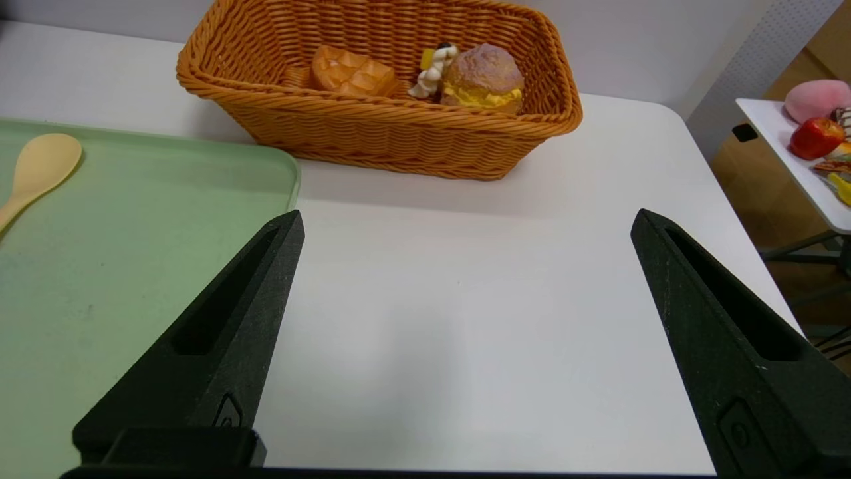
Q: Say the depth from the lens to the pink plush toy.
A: 38.1 inches.
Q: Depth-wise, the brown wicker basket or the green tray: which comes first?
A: The green tray.
